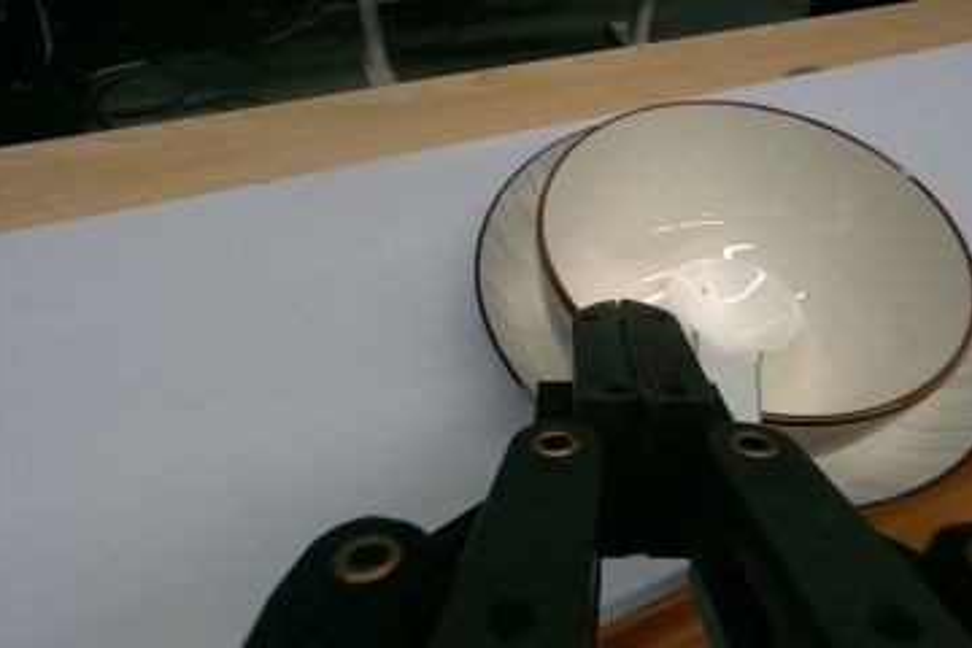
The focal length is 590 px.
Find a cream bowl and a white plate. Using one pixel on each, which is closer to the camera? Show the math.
Cream bowl: pixel (760, 230), depth ~ 20.2 cm
White plate: pixel (922, 433), depth ~ 17.6 cm
Comparison: 17.6 < 20.2
Closer to the camera: white plate
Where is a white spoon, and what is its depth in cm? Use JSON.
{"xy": [730, 301], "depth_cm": 20.4}
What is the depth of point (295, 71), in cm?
138.6
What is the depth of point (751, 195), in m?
0.197
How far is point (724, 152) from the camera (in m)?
0.193
